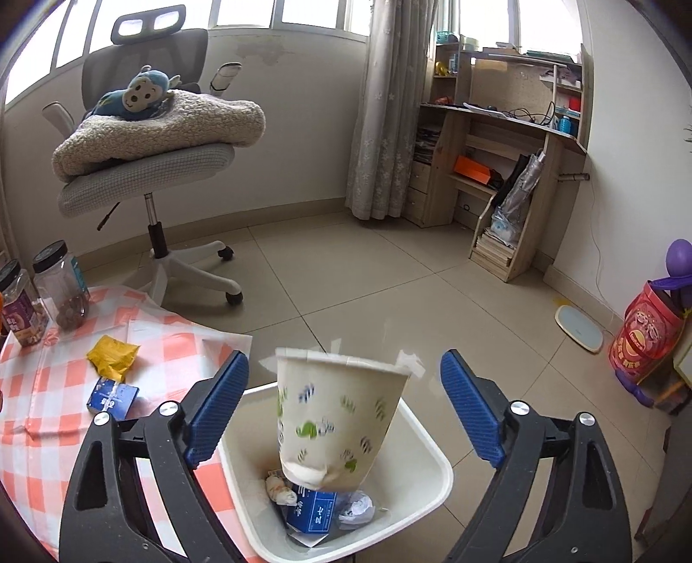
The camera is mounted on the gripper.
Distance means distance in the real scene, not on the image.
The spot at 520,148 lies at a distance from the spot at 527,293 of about 76 cm.
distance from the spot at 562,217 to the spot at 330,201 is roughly 128 cm
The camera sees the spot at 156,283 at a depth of 68 cm.
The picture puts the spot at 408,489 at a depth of 29 cm.
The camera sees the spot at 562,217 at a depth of 97 cm.
